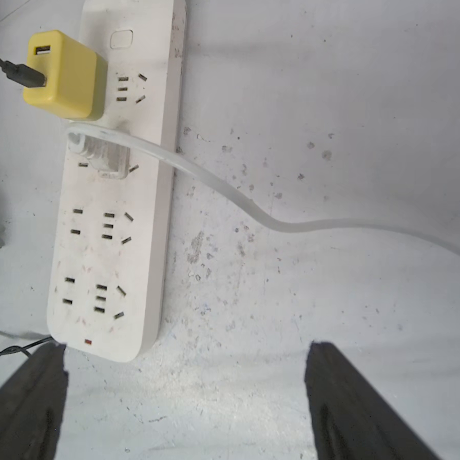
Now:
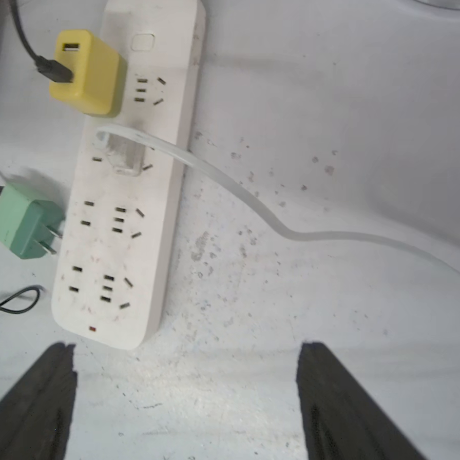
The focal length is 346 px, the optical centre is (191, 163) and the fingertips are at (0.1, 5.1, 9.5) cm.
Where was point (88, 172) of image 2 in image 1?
[75, 178]
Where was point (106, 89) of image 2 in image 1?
[84, 90]
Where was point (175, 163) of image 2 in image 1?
[162, 161]
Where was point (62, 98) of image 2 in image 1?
[37, 104]
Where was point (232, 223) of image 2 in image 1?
[227, 220]
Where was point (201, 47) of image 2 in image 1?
[183, 38]
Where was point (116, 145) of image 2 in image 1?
[95, 147]
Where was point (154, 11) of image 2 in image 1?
[132, 5]
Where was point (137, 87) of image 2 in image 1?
[119, 86]
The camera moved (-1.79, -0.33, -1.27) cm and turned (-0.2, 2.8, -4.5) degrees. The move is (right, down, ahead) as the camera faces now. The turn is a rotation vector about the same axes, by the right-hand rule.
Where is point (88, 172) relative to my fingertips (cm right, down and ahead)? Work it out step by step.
Same point in image 1: (75, 178)
Lens distortion: small
Corrected for the turn = (75, 178) rotated by (0.2, -2.8, 4.5) degrees = (55, 167)
Disparity in x = 55 - 88 = -33 px
Pixels from centre = 55 - 191 = -136 px
Depth = (focal length * move right - pixels from centre * move ahead) / disparity = (346 * (-1.79) - (-136) * (-1.27)) / (-33) = (-619.34 - 172.72) / (-33) = -792.06 / (-33) = 24.0 cm
Right of the camera = (x - centre x) * depth / focal length = (88 - 191) * 24.0 / 346 = -7.1 cm
Down from the camera = (y - centre y) * depth / focal length = (172 - 163) * 24.0 / 346 = 0.6 cm
Offset = (right, down, depth) - fingertips = (-7.1, 0.6, 24.0) - (0.1, 5.1, 9.5) = (-7.2, -4.5, 14.5) cm
Between the fingers? no
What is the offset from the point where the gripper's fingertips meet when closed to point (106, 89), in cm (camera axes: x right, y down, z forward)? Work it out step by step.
Same point in image 1: (84, 90)
Lens distortion: small
Corrected for the turn = (84, 90) rotated by (0.2, -2.8, 4.5) degrees = (71, 79)
Disparity in x = 71 - 106 = -35 px
Pixels from centre = 71 - 191 = -120 px
Depth = (focal length * move right - pixels from centre * move ahead) / disparity = (346 * (-1.79) - (-120) * (-1.27)) / (-35) = (-619.34 - 152.4) / (-35) = -771.74 / (-35) = 22.0 cm
Right of the camera ~ -5.4 cm
Down from the camera ~ -4.4 cm
Offset = (right, down, depth) - fingertips = (-5.4, -4.4, 22.0) - (0.1, 5.1, 9.5) = (-5.5, -9.5, 12.5) cm
Between the fingers? no
